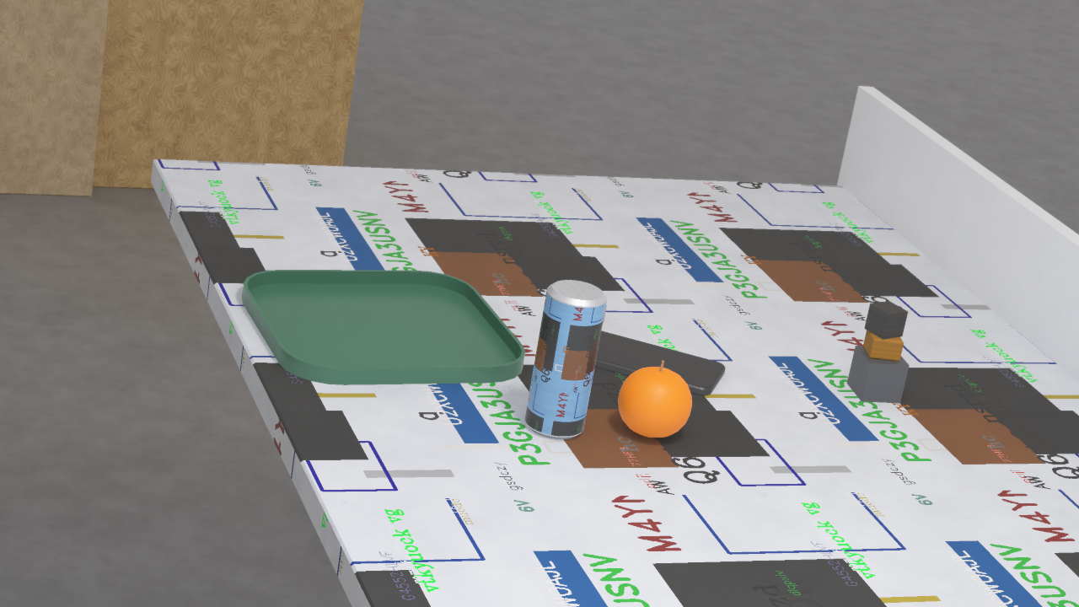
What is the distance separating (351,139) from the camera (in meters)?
4.938

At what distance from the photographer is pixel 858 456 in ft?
6.766

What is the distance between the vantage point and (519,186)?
2.610 meters

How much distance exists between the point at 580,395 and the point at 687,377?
0.648ft

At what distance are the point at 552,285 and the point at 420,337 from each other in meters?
0.226

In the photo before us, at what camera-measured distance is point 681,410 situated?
78.89 inches

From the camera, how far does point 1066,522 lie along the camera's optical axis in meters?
2.002

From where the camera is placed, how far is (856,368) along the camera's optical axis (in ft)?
7.212

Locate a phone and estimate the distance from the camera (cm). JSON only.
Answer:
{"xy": [647, 354], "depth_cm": 218.5}

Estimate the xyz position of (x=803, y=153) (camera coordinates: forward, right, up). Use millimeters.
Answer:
(5365, 627, 355)

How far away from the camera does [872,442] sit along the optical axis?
2.097 metres

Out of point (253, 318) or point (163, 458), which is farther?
point (163, 458)

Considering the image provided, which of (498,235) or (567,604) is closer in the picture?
(567,604)

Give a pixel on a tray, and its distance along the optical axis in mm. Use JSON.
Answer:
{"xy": [381, 327], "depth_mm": 2158}

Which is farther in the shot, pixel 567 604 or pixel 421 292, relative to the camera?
pixel 421 292

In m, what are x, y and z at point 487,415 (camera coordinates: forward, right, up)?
(2.020, -0.046, -0.100)

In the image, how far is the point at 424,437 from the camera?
195.6 cm

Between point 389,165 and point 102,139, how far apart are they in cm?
68.4

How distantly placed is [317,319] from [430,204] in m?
0.387
